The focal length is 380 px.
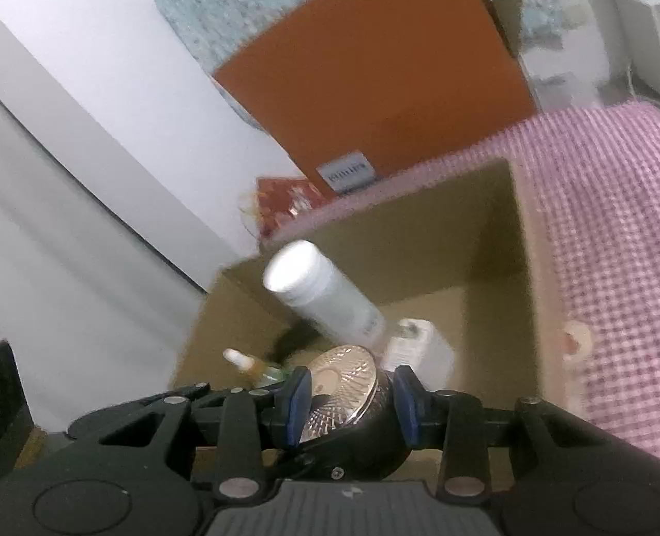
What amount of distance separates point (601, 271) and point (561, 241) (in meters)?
0.048

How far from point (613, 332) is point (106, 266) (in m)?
1.302

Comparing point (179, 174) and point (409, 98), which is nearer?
point (409, 98)

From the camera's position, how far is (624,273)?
21.3 cm

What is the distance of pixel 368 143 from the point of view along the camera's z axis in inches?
21.07

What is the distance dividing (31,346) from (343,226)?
1.112m

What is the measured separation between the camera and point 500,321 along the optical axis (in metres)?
0.254

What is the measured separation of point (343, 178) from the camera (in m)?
0.595

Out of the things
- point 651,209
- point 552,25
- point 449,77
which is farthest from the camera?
point 552,25

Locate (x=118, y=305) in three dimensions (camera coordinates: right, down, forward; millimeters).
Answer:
(-702, 118, 1128)

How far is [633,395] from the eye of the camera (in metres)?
0.166

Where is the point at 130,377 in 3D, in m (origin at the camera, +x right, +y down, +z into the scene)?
(-0.665, 0.354, 1.113)

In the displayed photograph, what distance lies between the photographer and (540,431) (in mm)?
67

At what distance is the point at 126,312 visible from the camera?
1.149 meters

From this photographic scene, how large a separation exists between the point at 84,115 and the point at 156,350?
0.797 metres

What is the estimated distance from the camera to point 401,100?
0.468 meters

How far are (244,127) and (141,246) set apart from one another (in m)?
0.557

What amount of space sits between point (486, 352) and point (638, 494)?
0.711ft

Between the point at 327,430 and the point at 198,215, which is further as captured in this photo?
the point at 198,215

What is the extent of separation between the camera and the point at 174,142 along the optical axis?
1.048 metres

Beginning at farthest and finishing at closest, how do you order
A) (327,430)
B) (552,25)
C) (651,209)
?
(552,25) > (651,209) > (327,430)

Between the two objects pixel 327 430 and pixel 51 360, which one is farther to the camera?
pixel 51 360

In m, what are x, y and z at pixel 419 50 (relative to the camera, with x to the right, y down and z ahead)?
(0.105, -0.268, 0.408)
